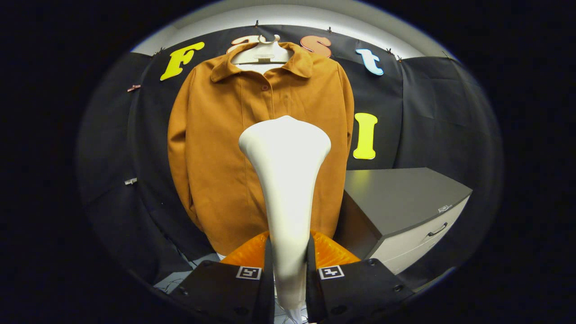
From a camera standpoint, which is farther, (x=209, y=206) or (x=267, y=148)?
(x=209, y=206)

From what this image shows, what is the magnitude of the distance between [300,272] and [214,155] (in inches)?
11.13

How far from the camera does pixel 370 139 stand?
32.45 inches

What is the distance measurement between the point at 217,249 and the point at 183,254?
3.948 feet

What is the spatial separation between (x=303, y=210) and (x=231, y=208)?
0.825 feet

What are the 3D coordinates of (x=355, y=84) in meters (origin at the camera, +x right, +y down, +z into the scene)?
(0.385, -0.573, 0.684)

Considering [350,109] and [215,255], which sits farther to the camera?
[215,255]

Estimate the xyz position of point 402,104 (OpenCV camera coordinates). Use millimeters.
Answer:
(819, -542, 757)

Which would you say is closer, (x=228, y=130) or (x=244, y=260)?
(x=244, y=260)

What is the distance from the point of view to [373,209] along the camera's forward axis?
9.30 inches

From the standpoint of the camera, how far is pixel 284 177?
11.8 centimetres

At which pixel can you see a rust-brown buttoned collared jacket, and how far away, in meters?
(216, 148), 0.278 meters

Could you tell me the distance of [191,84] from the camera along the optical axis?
0.769 ft

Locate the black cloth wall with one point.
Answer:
(432, 103)

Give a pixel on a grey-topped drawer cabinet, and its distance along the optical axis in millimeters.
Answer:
(405, 198), 260 millimeters

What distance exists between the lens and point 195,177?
0.908 feet

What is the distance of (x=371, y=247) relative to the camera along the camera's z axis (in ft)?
0.60

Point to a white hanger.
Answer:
(263, 51)

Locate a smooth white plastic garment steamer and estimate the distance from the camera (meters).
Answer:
(285,180), 0.117 meters

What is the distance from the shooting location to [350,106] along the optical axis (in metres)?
0.30

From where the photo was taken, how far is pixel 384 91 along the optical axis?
0.71 metres

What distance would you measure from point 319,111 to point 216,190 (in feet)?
0.97
